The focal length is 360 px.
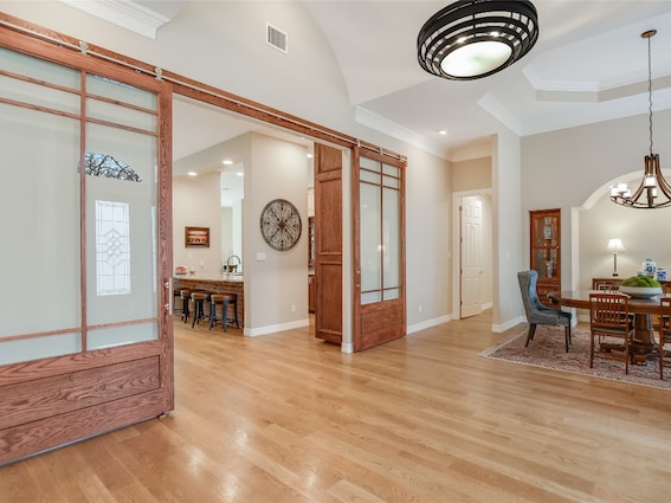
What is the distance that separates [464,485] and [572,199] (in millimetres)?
6058

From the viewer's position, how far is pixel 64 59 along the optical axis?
2.49 meters

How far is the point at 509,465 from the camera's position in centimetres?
221

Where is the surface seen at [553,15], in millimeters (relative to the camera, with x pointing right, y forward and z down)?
(1927, 3134, -2081)

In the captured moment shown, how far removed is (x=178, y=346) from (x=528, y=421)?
4.58 m

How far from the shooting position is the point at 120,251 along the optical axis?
2.77 meters

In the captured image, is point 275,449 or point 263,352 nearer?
point 275,449

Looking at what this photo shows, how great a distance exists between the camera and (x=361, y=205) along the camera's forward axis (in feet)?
16.7

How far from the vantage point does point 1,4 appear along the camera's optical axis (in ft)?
7.53

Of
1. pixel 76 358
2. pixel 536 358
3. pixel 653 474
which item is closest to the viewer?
pixel 653 474

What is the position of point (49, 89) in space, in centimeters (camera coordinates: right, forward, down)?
(-188, 249, -107)

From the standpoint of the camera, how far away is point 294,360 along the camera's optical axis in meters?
4.59

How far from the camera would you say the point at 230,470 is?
2.24 m

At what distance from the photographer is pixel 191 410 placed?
10.3 feet

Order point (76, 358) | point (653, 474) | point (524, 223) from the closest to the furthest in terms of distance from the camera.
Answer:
1. point (653, 474)
2. point (76, 358)
3. point (524, 223)

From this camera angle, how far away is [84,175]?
261 cm

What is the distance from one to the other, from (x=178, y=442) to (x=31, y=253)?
1.57 meters

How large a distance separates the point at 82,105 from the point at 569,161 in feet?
23.4

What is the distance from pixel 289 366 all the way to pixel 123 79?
10.6ft

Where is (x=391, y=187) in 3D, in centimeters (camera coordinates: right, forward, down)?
(87, 562, -99)

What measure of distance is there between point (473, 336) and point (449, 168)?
334cm

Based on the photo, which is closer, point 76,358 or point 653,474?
point 653,474
